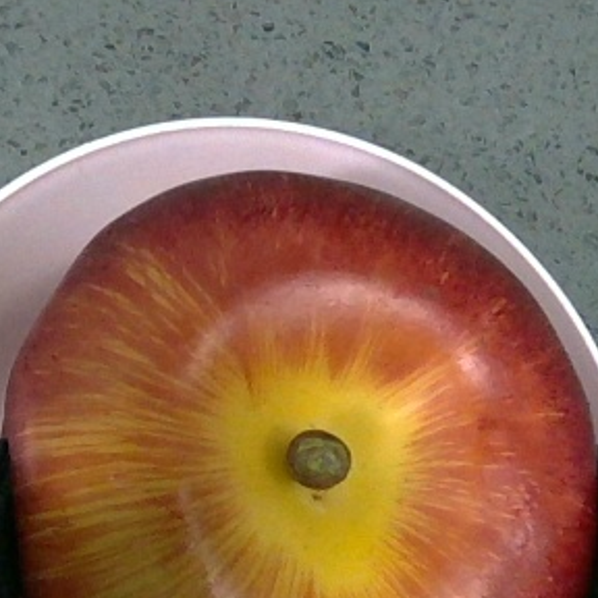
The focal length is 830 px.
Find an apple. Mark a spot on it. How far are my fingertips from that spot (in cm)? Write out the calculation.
Where the fingertips would meet: pixel (298, 476), depth ≈ 10.2 cm
Apple: pixel (295, 416), depth ≈ 8.7 cm
Forward = object depth − fingertip depth = 8.7 − 10.2 = -1.5 cm
Right of the fingertips ≈ -0.2 cm
Down from the fingertips ≈ -0.9 cm
Straight-line distance = √(forward² + right² + down²) = √((-1.5)² + (-0.2)² + (-0.9)²) = 1.8 cm
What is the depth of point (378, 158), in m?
0.138
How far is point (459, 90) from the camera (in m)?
0.205
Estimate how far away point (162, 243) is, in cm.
9.2
